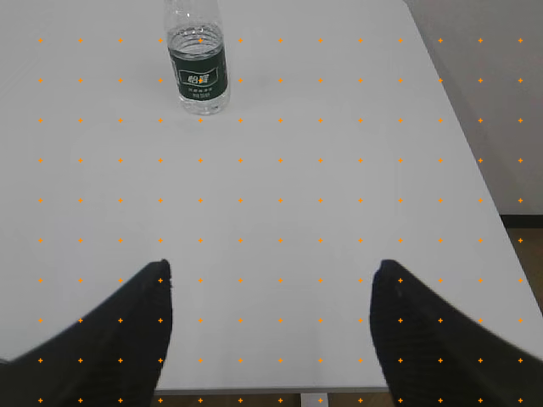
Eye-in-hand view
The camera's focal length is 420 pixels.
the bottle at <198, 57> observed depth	424 millimetres.
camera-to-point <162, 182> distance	430 millimetres.
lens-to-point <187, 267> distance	372 millimetres.
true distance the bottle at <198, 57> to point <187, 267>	210 millimetres.
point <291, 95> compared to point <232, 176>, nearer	Point <232, 176>.
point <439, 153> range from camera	469 millimetres.
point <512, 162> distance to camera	1079 millimetres.
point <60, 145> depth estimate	456 millimetres.
